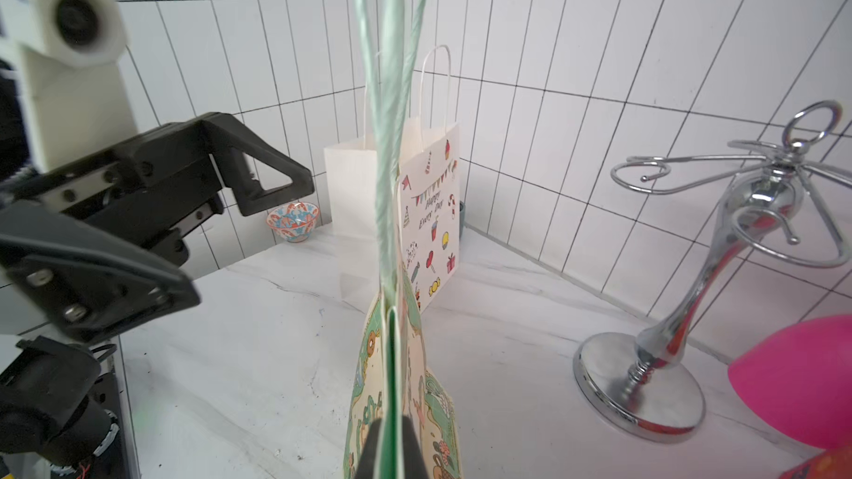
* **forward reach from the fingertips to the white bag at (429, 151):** 31.6 cm
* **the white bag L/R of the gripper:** right
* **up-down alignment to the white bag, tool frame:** up: 2.8 cm
